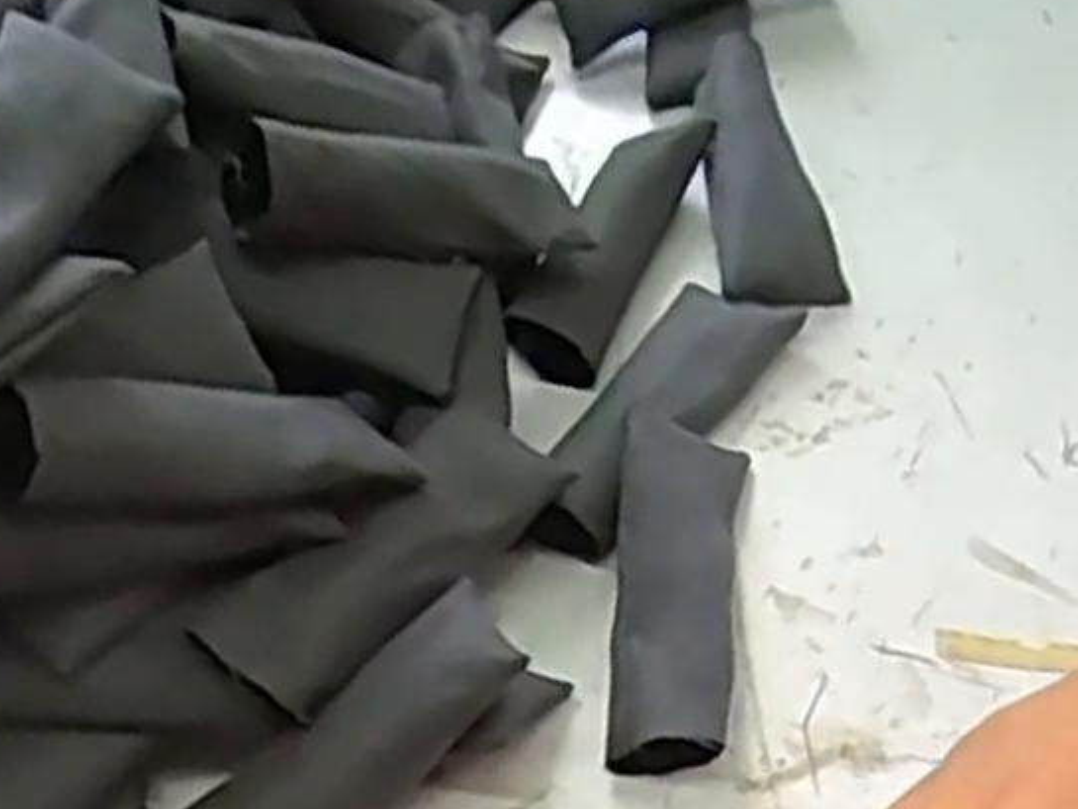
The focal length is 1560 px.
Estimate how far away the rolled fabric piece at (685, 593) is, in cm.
43.2
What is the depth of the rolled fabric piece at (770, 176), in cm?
51.7
